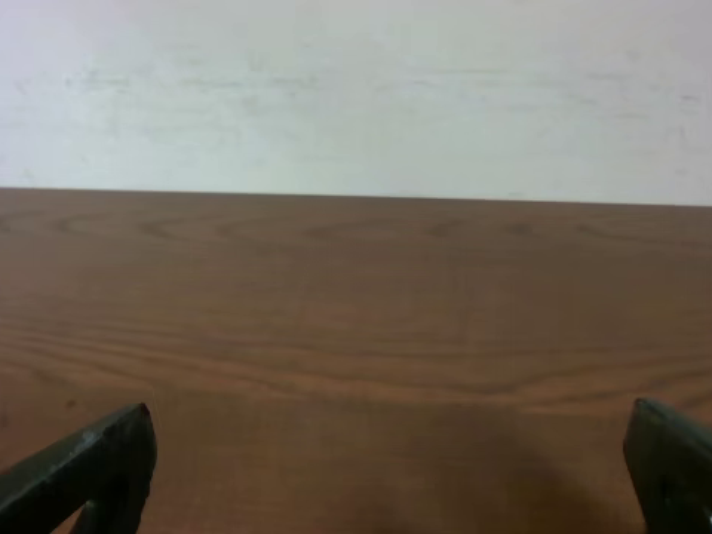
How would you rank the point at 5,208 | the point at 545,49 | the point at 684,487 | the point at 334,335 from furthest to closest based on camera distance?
the point at 5,208
the point at 545,49
the point at 334,335
the point at 684,487

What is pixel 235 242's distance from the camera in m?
0.524

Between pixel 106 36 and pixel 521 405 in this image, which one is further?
pixel 106 36

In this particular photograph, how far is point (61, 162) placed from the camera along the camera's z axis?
2.164ft

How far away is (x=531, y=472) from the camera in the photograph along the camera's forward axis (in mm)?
269

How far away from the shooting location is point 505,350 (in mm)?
359

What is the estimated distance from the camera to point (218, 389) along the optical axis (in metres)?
0.339

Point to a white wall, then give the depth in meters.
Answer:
(390,89), 0.548 meters

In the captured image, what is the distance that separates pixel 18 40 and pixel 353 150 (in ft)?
1.359

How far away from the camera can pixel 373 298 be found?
16.72 inches

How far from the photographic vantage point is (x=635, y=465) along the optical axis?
0.089 m

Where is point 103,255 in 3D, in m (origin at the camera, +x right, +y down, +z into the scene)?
(-0.260, -0.012, 0.512)

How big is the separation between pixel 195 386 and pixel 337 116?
35.9 centimetres

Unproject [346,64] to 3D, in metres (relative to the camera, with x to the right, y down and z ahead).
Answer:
(-0.010, -0.228, 0.541)

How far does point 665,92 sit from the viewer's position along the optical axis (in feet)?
1.669

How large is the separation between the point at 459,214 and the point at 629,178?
0.699 ft

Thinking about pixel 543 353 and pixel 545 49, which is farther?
pixel 545 49

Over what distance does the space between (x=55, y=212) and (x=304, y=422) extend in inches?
18.97
